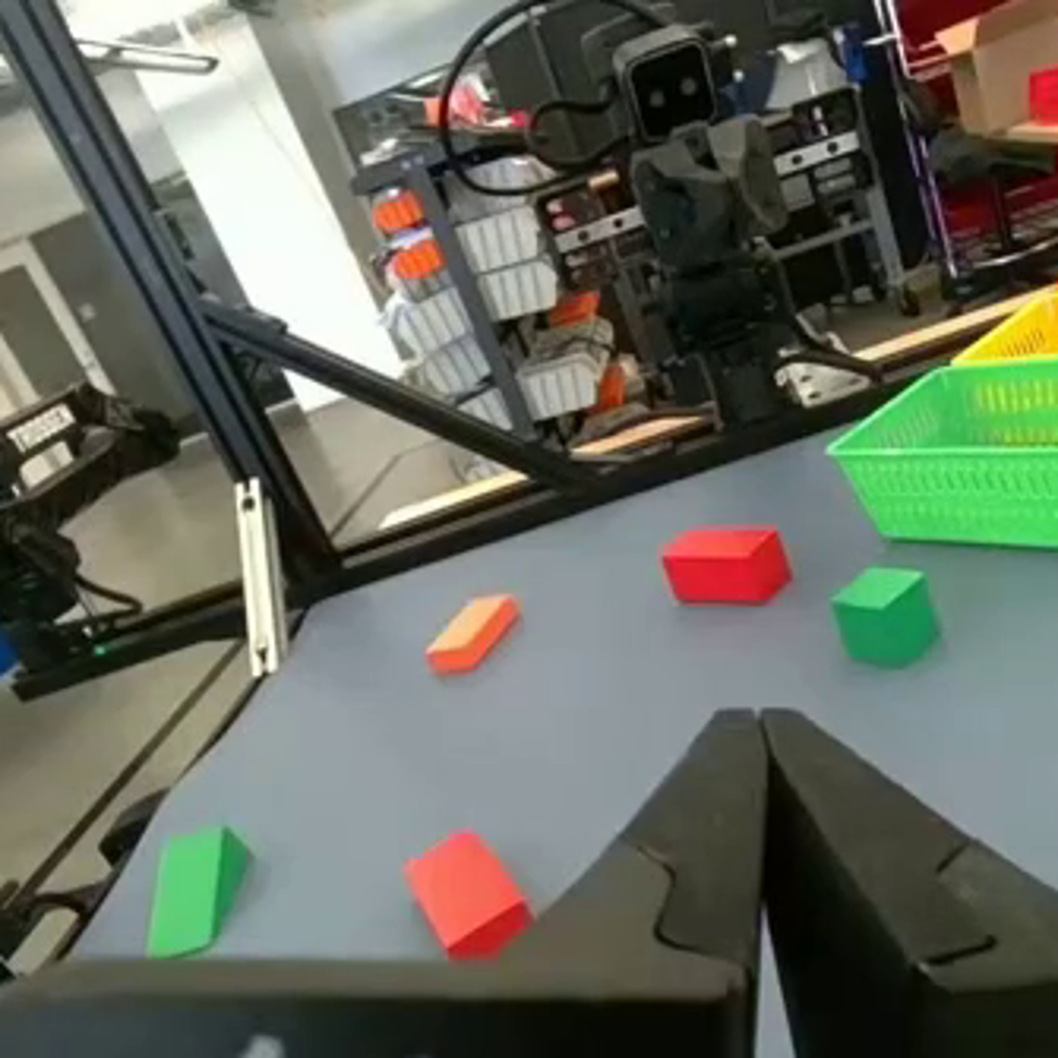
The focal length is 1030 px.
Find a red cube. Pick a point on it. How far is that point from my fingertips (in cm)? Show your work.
Where the fingertips would meet: pixel (757, 751), depth: about 10.9 cm
Red cube: pixel (724, 563), depth: about 49.9 cm
Ahead = object depth - fingertip depth = 49.9 - 10.9 = 39.0 cm
Right of the fingertips: about 2.2 cm
Down from the fingertips: about -2.5 cm
Distance = sqrt(ahead^2 + right^2 + down^2) = sqrt(39.0^2 + 2.2^2 + (-2.5)^2) = 39.1 cm
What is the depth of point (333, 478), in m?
4.05
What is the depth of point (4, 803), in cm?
292.3
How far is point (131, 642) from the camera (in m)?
0.78
